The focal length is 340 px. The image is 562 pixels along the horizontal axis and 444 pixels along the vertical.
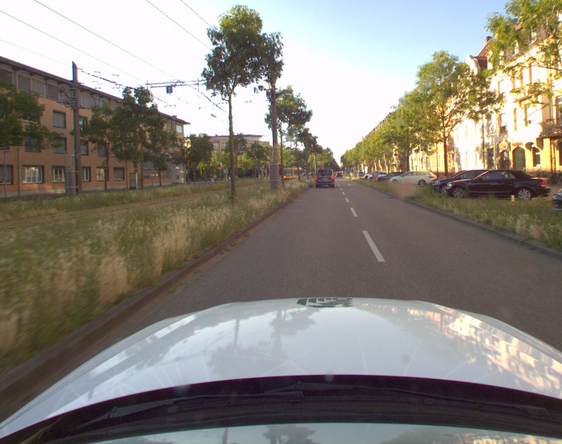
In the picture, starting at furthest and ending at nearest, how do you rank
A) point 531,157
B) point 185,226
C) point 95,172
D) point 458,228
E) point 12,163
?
point 95,172 → point 12,163 → point 531,157 → point 458,228 → point 185,226

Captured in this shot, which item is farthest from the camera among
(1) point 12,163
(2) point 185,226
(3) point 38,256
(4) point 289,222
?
(1) point 12,163

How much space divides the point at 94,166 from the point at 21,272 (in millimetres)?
51974

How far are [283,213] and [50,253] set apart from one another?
29.8 feet

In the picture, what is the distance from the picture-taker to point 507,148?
2867cm

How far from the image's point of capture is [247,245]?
7396mm

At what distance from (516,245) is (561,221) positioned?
1.02 metres

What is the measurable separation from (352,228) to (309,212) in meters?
4.00

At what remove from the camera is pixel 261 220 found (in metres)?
10.7

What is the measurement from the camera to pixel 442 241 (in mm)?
7030

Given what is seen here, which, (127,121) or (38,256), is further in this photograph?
(127,121)

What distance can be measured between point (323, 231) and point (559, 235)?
5.04 metres

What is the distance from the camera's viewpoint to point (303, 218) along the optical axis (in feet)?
37.4

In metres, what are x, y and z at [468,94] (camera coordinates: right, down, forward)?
(12.45, -8.26, 20.25)

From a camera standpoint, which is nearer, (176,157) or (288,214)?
(288,214)

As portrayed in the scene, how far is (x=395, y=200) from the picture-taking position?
700 inches

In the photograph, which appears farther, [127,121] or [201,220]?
[127,121]

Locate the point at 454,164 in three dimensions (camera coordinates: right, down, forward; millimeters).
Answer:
(24085, -7752, 43811)

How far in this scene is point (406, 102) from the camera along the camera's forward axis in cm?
2329

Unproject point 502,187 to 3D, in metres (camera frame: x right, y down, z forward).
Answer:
(9.65, -1.43, 13.65)

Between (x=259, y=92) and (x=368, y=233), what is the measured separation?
26.4 ft

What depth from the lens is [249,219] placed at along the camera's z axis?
33.1ft

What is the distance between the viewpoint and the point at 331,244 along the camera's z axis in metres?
7.20
